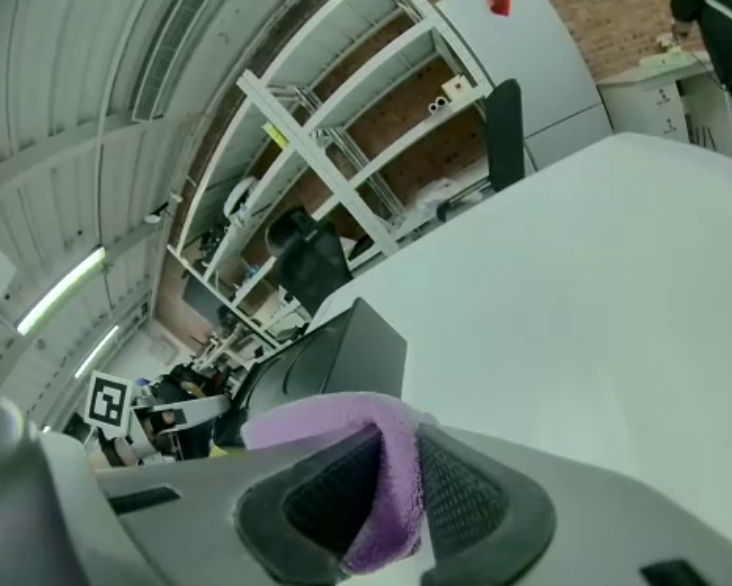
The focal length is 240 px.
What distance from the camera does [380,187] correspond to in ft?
6.387

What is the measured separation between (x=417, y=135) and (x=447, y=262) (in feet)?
3.712

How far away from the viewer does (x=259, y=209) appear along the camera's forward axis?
7.068 ft

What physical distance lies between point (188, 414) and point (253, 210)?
2010mm

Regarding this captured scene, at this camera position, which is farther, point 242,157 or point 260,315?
point 260,315

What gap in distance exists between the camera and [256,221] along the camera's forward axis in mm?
2450

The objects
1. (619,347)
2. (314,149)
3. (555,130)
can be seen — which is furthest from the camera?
(314,149)

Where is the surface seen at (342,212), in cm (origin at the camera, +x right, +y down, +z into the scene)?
(-24.3, -80.3, 232.6)

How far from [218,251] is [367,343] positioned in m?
2.369

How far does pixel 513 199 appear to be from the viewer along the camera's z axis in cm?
36.2

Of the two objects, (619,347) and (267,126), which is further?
(267,126)

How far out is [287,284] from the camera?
1.148 meters

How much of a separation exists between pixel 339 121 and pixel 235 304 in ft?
7.027

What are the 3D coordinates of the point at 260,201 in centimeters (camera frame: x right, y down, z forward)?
(-88.5, -76.5, 188.6)

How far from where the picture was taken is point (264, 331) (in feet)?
9.321

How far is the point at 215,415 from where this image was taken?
0.265 metres

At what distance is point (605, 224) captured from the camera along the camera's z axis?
0.181 m

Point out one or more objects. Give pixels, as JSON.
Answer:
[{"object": "purple cloth", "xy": [397, 477]}]
